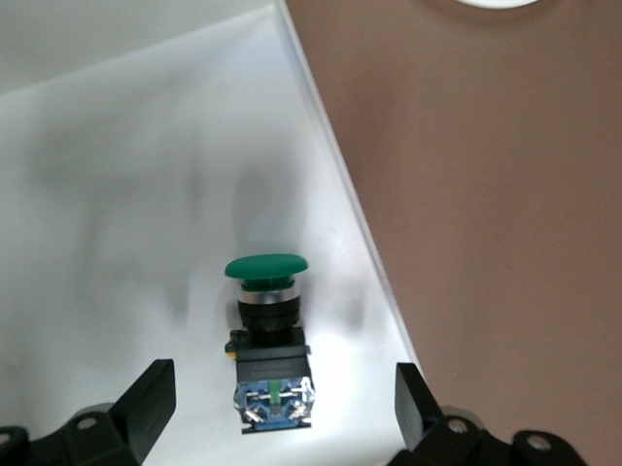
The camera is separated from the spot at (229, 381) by 20cm.
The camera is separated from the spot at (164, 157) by 20cm.
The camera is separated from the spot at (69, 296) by 20cm.
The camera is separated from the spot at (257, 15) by 20cm.
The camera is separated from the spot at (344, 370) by 21cm.
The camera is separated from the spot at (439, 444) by 10cm.
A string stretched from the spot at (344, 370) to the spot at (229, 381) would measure 6cm.
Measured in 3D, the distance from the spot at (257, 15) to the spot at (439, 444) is 21cm.
